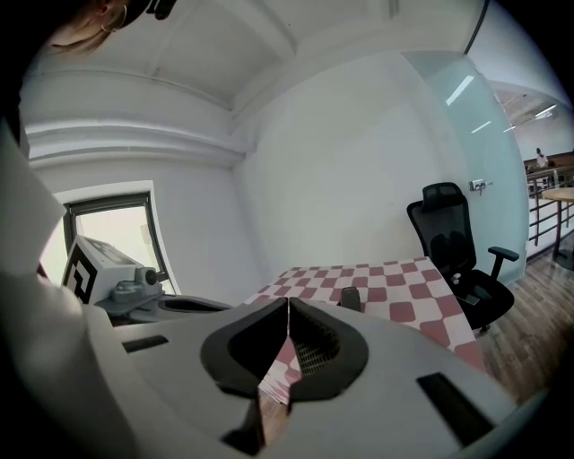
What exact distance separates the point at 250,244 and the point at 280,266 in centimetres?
51.0

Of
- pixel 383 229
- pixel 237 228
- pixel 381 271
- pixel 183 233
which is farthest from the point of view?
pixel 237 228

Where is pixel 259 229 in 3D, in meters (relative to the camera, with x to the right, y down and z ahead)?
(-0.366, 0.005, 1.676)

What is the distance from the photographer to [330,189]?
1.178m

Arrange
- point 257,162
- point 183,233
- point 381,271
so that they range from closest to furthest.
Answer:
1. point 381,271
2. point 183,233
3. point 257,162

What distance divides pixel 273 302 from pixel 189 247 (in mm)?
1396

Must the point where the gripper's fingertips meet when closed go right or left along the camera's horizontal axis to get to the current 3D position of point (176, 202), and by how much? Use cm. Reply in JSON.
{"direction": "left", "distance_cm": 108.4}

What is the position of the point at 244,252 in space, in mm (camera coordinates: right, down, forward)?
(-567, 292, 1673)

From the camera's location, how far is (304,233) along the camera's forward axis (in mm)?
1388

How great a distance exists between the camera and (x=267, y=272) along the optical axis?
1.752 meters

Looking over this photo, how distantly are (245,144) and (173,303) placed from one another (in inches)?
74.30

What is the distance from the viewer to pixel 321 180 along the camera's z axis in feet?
3.933

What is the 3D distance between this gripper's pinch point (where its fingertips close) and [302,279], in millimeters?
627

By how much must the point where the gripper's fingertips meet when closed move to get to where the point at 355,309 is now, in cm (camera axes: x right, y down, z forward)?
(18.0, 15.5, 19.5)

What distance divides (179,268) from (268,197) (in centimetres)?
115.9

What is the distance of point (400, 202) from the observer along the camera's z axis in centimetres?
90.8

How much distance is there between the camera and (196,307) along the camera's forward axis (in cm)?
12.7

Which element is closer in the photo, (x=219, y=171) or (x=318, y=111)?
(x=318, y=111)

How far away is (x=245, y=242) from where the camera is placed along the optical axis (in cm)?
171.8

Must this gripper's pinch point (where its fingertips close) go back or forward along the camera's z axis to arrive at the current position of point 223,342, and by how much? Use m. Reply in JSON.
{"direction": "back", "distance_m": 0.064}

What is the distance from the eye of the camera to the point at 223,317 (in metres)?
0.065

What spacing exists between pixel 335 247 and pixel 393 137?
3.618 ft

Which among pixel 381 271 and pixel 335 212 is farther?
pixel 335 212

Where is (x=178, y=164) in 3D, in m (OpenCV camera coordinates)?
(-1.170, -0.689, 1.117)

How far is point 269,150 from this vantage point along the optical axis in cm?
139.0

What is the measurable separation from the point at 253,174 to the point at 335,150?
0.984 m

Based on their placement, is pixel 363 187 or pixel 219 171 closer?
pixel 363 187
